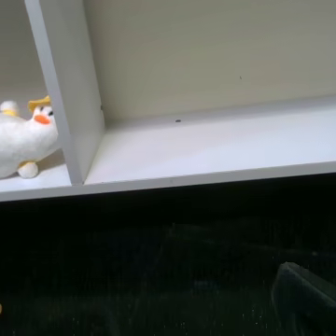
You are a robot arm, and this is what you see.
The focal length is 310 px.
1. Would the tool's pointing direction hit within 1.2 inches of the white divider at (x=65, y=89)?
No
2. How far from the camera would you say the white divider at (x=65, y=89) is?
11.5 inches
